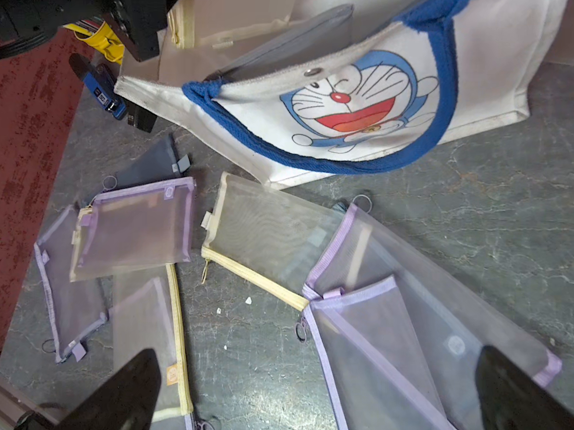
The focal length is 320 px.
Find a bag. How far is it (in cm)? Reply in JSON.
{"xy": [75, 301], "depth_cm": 54.4}
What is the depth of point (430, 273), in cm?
34.1
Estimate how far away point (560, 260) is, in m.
0.30
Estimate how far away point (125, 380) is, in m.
0.08
